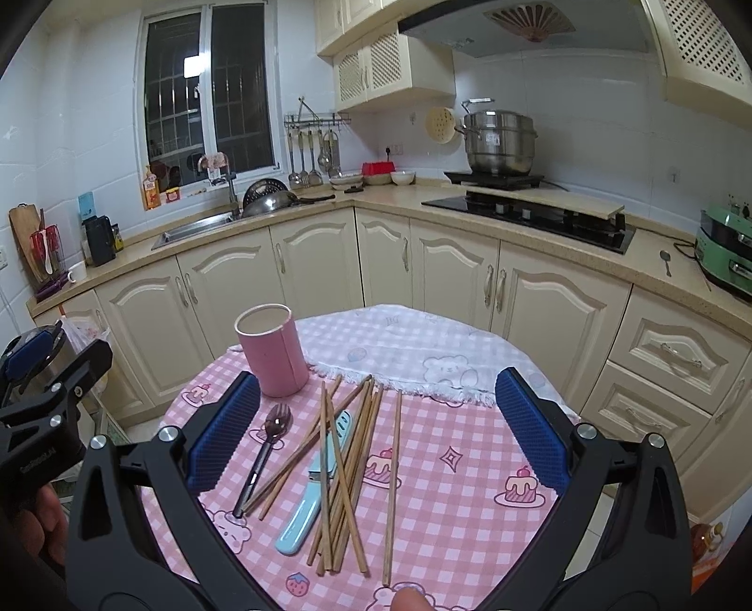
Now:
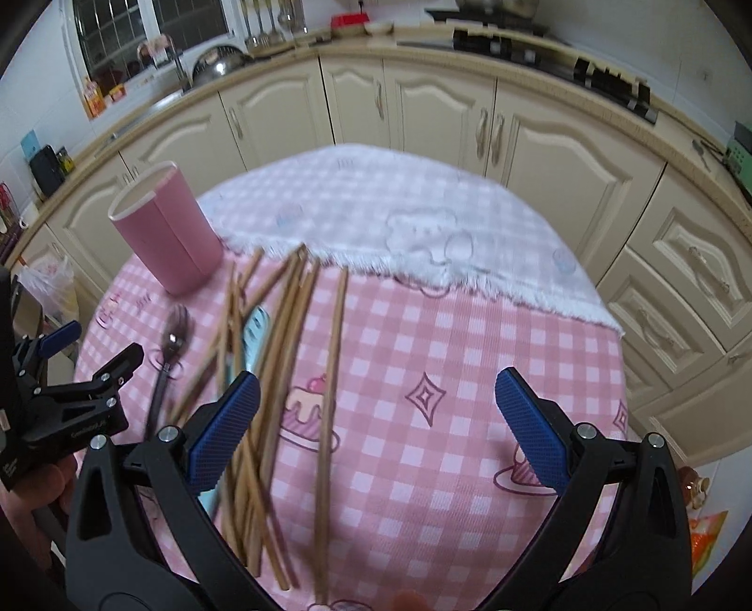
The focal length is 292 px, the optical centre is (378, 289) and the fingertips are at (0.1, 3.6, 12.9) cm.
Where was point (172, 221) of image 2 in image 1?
[288, 348]
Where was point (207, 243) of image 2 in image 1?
[302, 366]
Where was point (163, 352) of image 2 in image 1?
[267, 432]
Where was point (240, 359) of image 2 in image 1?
[335, 439]
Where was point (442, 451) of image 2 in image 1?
[462, 485]
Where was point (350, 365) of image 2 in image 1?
[406, 443]
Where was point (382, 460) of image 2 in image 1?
[427, 491]
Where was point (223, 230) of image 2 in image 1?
[309, 358]
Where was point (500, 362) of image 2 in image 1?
[494, 439]
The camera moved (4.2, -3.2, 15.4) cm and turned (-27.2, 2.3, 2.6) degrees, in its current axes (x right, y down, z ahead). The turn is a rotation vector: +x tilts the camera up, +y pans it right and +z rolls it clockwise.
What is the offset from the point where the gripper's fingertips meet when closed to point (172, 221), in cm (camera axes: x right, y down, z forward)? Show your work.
Same point in image 1: (288, 348)
Lens distortion: too large to triangulate
Estimated depth ≈ 19.3 cm
Right of the camera ≈ -17.3 cm
Down from the camera ≈ -5.7 cm
From the fingertips = (right, down, depth) - fingertips = (-17.3, -5.7, 19.3) - (0.1, 3.6, 12.9) = (-17.4, -9.3, 6.4) cm
Between the fingers? no
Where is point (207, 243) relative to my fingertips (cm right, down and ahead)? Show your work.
Same point in image 1: (302, 366)
Lens distortion: too large to triangulate
Estimated depth ≈ 24.3 cm
Right of the camera ≈ -16.5 cm
Down from the camera ≈ -4.4 cm
From the fingertips = (right, down, depth) - fingertips = (-16.5, -4.4, 24.3) - (0.1, 3.6, 12.9) = (-16.6, -8.0, 11.4) cm
Between the fingers? no
